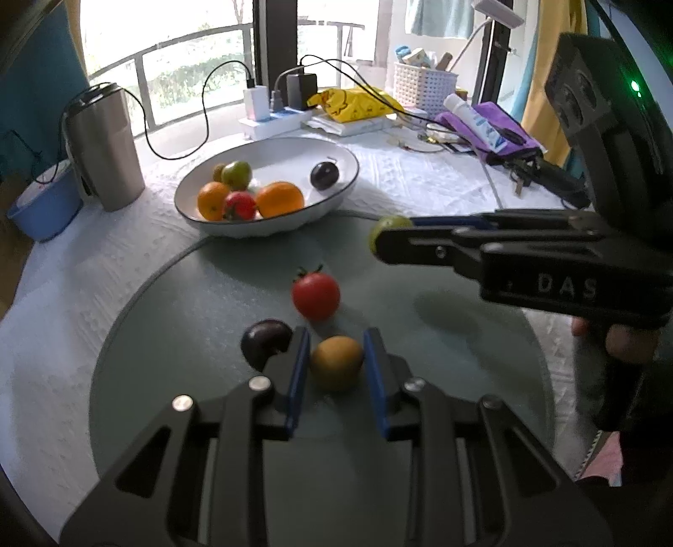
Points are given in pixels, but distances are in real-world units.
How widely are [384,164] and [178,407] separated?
0.311m

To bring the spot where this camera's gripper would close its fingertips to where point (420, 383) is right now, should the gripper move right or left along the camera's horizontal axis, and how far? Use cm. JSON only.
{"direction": "right", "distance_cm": 3.0}

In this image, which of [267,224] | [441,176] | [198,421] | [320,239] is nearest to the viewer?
[198,421]

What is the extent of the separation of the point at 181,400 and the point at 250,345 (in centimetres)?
5.6

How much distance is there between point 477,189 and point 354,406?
0.272 m

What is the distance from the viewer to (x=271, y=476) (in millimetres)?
93

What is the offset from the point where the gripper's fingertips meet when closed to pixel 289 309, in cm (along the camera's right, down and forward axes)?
(-2.8, -1.1, 2.9)

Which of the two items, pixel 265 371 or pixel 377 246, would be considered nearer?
pixel 265 371

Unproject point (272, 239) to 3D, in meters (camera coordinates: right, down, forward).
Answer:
(-0.049, -0.025, 0.200)

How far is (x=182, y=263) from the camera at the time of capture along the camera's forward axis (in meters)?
0.183

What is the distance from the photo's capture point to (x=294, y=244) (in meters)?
0.197

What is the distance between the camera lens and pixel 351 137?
1.145 ft

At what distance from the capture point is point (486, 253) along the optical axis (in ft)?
0.236

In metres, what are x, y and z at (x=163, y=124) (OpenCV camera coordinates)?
(-1.172, -1.010, 1.266)

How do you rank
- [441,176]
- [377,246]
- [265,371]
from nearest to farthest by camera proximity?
1. [265,371]
2. [377,246]
3. [441,176]

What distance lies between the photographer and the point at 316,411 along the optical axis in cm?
11.8

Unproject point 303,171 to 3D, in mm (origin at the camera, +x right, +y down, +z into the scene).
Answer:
(-34, -109, 267)

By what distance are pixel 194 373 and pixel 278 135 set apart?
0.362 meters

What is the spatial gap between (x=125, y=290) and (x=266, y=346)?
0.150 metres

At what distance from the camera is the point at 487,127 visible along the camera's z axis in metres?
0.311

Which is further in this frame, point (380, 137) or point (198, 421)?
point (380, 137)

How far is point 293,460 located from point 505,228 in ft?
0.564

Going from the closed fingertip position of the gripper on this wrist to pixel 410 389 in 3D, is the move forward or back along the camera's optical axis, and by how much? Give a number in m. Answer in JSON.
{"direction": "back", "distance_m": 0.055}

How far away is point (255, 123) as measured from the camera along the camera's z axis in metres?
0.340

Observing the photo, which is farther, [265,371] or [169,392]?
[169,392]

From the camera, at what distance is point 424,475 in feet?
0.139

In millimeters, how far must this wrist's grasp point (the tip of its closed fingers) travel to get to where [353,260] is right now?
72
